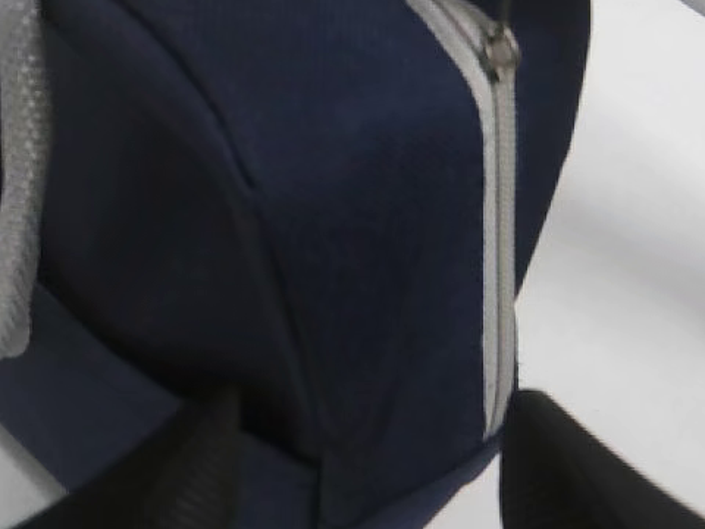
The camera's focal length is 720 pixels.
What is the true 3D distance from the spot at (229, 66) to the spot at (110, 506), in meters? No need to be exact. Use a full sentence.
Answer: The spot at (110, 506) lies at a distance from the spot at (229, 66) of about 0.06 meters.
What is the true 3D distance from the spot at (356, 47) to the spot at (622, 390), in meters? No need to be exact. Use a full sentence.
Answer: The spot at (622, 390) lies at a distance from the spot at (356, 47) of about 0.32 meters.
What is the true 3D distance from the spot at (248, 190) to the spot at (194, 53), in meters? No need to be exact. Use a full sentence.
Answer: The spot at (194, 53) lies at a distance from the spot at (248, 190) of about 0.02 meters.
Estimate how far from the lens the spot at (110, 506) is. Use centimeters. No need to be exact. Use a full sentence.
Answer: In camera coordinates, the spot at (110, 506) has a depth of 8 centimeters.
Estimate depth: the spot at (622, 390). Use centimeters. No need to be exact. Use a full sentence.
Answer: The z-distance from the camera to the spot at (622, 390) is 38 centimeters.
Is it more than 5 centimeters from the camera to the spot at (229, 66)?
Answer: yes
